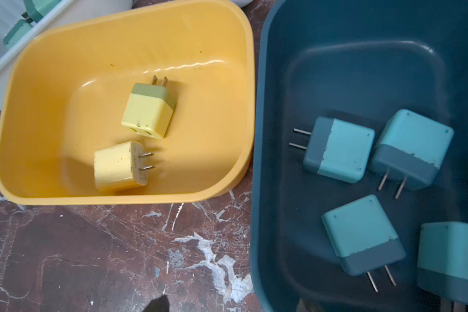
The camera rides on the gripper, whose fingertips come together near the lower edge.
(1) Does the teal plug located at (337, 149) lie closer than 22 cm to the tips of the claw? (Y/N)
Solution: Y
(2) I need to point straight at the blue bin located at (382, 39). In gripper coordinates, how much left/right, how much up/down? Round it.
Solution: 14 cm right, 9 cm up.
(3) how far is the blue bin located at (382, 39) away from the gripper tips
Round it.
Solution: Roughly 25 cm.
